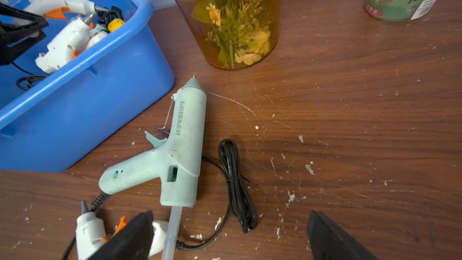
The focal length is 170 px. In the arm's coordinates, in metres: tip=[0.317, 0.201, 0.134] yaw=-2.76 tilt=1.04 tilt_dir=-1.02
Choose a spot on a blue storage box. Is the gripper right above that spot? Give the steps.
Blue storage box: pixel (36, 129)
Going straight down, the gripper lands at: (258, 232)
Error right in the picture ≈ -0.256 m
Error up in the picture ≈ 0.101 m
Picture right, in the arm's axes = (cos(yaw), sin(yaw)) = (cos(-2.76), sin(-2.76)) = (-0.928, -0.372)
Picture up, in the arm's axes = (-sin(yaw), cos(yaw)) = (0.372, -0.928)
Move = error right · picture right + error up · picture up = -0.256 · (-0.928, -0.372) + 0.101 · (0.372, -0.928) = (0.275, 0.002) m
Goal = tip + move = (0.317, 0.201) + (0.275, 0.002) = (0.592, 0.203) m
Length of the move = √(0.275² + 0.002²) = 0.275 m
Lined up (within 0.02 m)? 0.275 ≥ 0.02, so no
